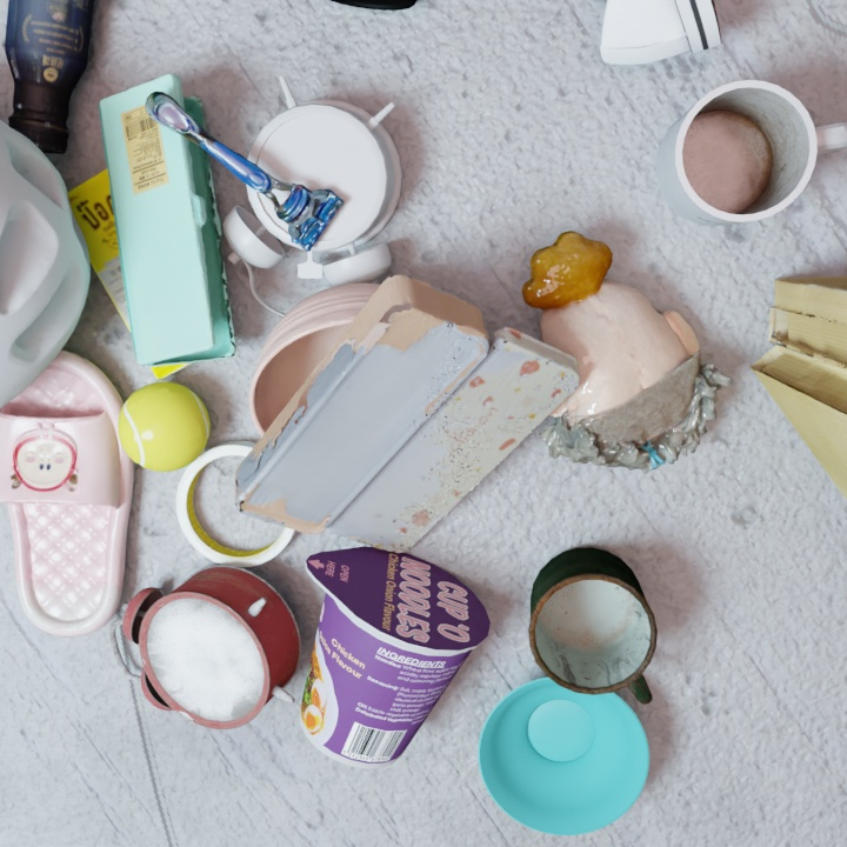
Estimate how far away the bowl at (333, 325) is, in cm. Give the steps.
Edges: (253, 422), (463, 301)
Physical size across the view ~ 16.6 cm
Size in pixels = sqrt((463 - 253)**2 + (422 - 301)**2) = 242 px
Focal length ~ 1080 px
Depth = focal length * physical size / size in pixels = 1080 * 16.6 / 242 = 74.1 cm
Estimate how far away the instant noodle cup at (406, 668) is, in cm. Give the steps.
Edges: (381, 549), (381, 765)
Physical size across the view ~ 15.4 cm
Size in pixels = 765 - 549 = 216 px
Depth = focal length * physical size / size in pixels = 1080 * 15.4 / 216 = 77.0 cm
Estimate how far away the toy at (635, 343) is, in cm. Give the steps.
Edges: (601, 242), (603, 466)
Physical size across the view ~ 15.2 cm
Size in pixels = sqrt((603 - 601)**2 + (466 - 242)**2) = 224 px
Depth = focal length * physical size / size in pixels = 1080 * 15.2 / 224 = 73.3 cm
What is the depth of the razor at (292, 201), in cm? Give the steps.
Edges: (147, 110), (333, 219)
Physical size across the view ~ 14.0 cm
Size in pixels = sqrt((333 - 147)**2 + (219 - 110)**2) = 216 px
Depth = focal length * physical size / size in pixels = 1080 * 14.0 / 216 = 70.0 cm
